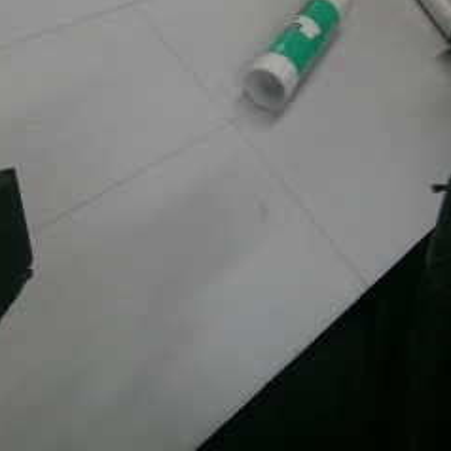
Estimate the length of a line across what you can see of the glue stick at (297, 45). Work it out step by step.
Actual size ~ 2.2 cm
Edges: (281, 33), (315, 58)
Size in pixels = sqrt((315 - 281)**2 + (58 - 33)**2) = 42 px
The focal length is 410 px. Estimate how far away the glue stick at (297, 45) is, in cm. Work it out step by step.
Depth = focal length * actual size / size in pixels = 410 * 2.2 / 42 = 21.5 cm
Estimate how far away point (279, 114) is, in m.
0.224
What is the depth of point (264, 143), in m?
0.215
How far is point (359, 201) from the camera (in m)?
0.214
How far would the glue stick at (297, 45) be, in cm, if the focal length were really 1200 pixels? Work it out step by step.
Depth = focal length * actual size / size in pixels = 1200 * 2.2 / 42 = 62.9 cm
